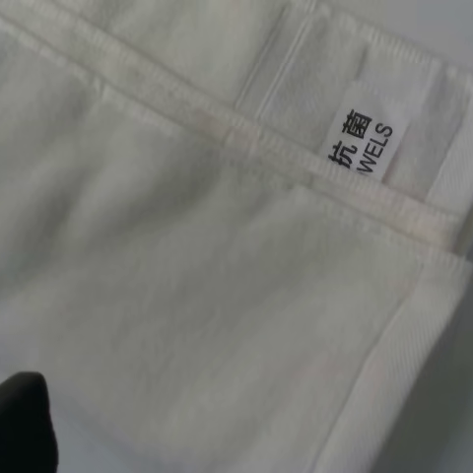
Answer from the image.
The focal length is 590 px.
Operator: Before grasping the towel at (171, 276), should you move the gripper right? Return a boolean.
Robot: False
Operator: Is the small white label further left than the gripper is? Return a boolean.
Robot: False
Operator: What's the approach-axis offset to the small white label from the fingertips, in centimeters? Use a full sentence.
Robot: The forward offset of the small white label from the gripper's fingertips along the approach axis is 15.1 centimeters.
